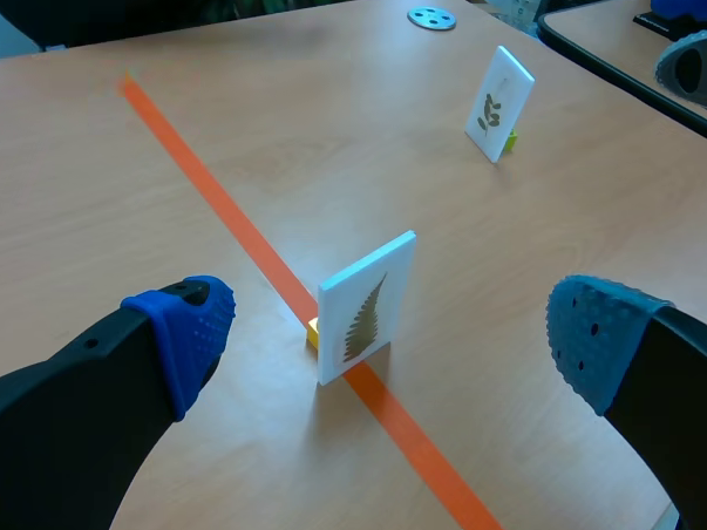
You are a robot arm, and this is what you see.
Weighing the surface at (53, 210) against the surface at (694, 332) for camera distance, the nearer is the surface at (694, 332).
The camera's distance to the surface at (39, 153) comes out to 0.397 m.
Between the surface at (143, 2) and the surface at (379, 208), the one closer to the camera is the surface at (379, 208).
Of the surface at (92, 208) and the surface at (342, 381), the one sitting further away is the surface at (92, 208).
The surface at (39, 153) lies at a distance from the surface at (53, 210) of about 0.074 m.
The vector from the surface at (694, 332) to the surface at (342, 381) has a length of 0.248 m.
